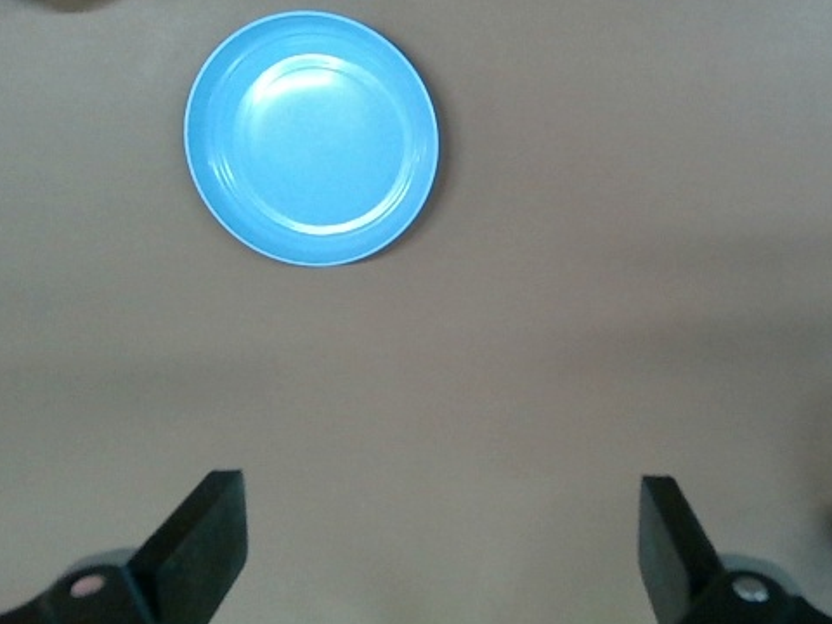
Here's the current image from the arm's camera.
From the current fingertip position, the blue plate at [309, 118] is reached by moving 13.3 centimeters to the left, 11.8 centimeters up and 39.0 centimeters forward.
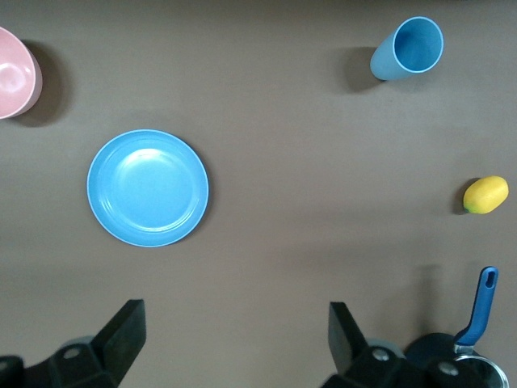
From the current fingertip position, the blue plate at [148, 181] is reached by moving 17.8 centimeters to the left, 4.0 centimeters up and 38.0 centimeters forward.
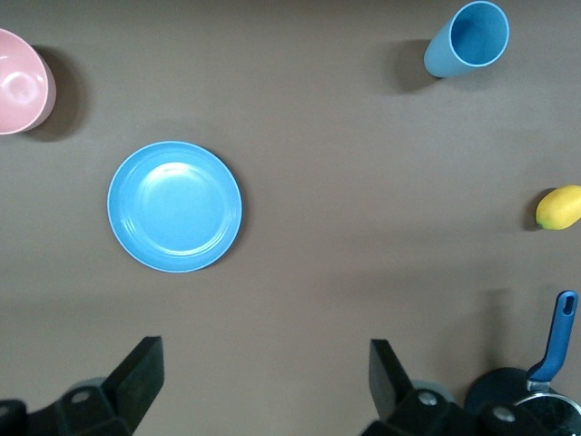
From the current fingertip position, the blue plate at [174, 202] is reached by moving 16.7 centimeters to the left, 4.2 centimeters up and 38.4 centimeters forward.
